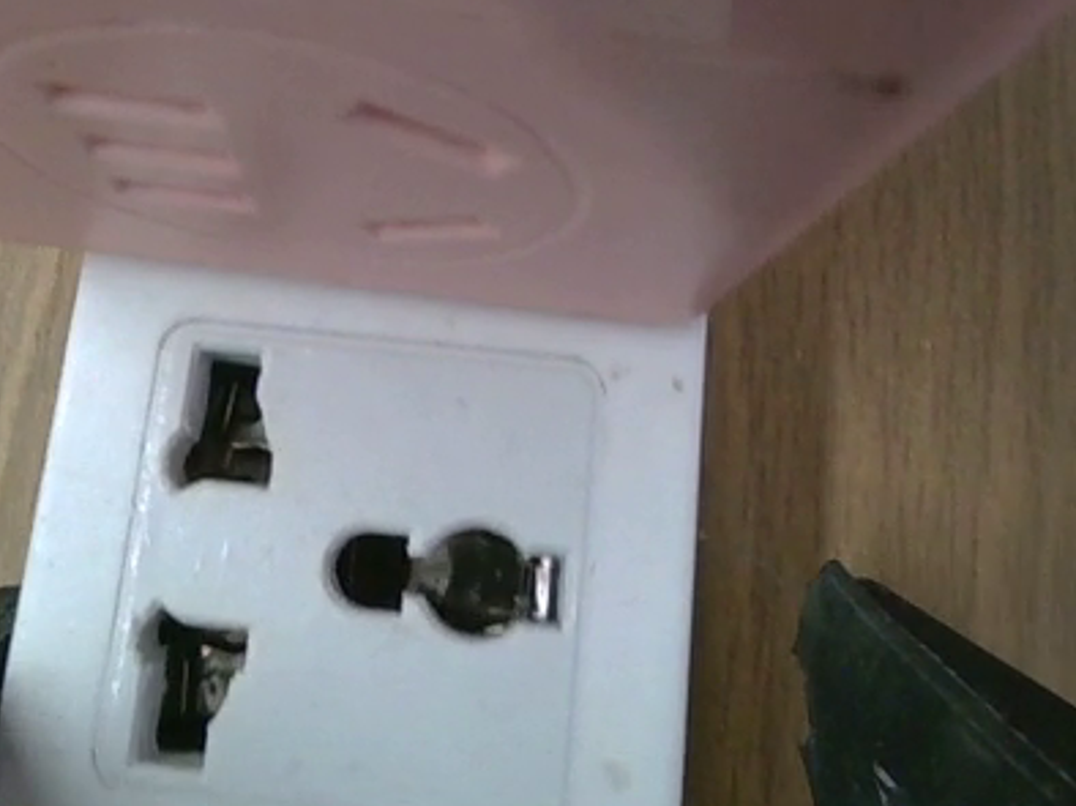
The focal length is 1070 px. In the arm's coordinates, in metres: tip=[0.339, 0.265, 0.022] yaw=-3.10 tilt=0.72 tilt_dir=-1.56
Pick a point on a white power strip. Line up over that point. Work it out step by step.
White power strip: at (350, 657)
Where the gripper would land: (435, 644)
Gap right in the image: about -0.006 m
Gap up in the image: about 0.000 m
Image right, in the arm's axes = (cos(yaw), sin(yaw)) = (cos(-3.10), sin(-3.10)) = (-0.999, -0.042)
Image up, in the arm's axes = (-sin(yaw), cos(yaw)) = (0.042, -0.999)
Move = gap right * image right + gap up * image up = -0.006 * (-0.999, -0.042) + 0.000 * (0.042, -0.999) = (0.006, 0.000) m
Target = tip + move = (0.339, 0.265) + (0.006, 0.000) = (0.345, 0.265) m
Length of the move = sqrt(0.006^2 + 0.000^2) = 0.006 m
Lined up already (within 0.02 m)? 0.006 < 0.02, so yes
